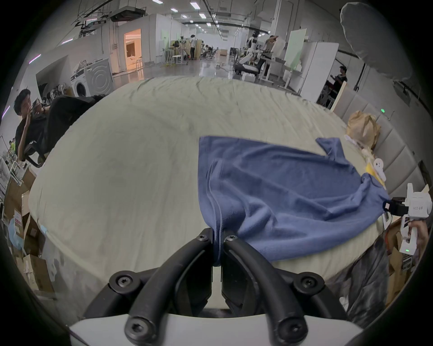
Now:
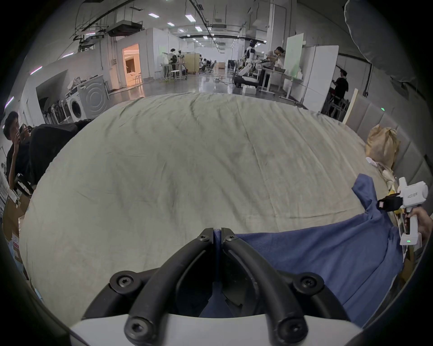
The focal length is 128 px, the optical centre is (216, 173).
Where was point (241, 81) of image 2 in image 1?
[241, 69]
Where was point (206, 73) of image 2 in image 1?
[207, 59]
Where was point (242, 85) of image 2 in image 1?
[242, 72]
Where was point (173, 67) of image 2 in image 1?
[175, 53]
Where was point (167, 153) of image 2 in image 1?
[184, 111]
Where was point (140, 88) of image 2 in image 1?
[140, 72]
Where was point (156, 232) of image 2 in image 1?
[181, 145]
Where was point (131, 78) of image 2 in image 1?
[131, 62]
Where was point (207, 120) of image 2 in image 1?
[210, 95]
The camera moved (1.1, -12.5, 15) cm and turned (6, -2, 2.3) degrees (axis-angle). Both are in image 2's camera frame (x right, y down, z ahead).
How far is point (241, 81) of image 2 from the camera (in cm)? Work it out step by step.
In image 1: (241, 69)
Lens distortion: too large to triangulate
Depth ≈ 288.9 cm
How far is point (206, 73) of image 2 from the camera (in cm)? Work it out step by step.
In image 1: (207, 59)
Lens distortion: too large to triangulate
Depth ≈ 494.4 cm
